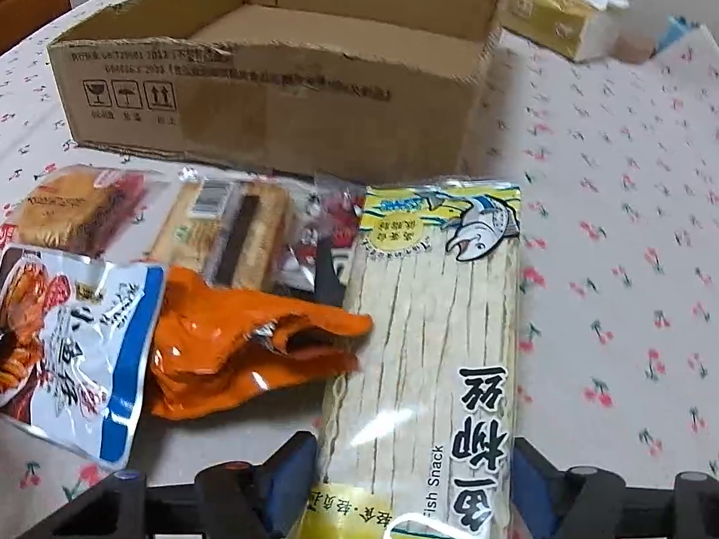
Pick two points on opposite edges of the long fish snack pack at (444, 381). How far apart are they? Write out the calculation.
Physical size ≈ 5.4 cm
Opposite edges: (337, 378), (512, 384)
Apparent size = sqrt((512 - 337)^2 + (384 - 378)^2) = 175 px
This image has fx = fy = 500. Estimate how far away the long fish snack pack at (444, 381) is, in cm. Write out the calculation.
Distance = focal length * physical size / apparent size = 500 * 5.4 / 175 = 15.4 cm
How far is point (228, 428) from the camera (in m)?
0.17
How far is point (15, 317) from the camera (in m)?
0.17
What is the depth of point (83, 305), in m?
0.16
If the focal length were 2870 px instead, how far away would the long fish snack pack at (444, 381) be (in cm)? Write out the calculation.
Distance = focal length * physical size / apparent size = 2870 * 5.4 / 175 = 88.6 cm
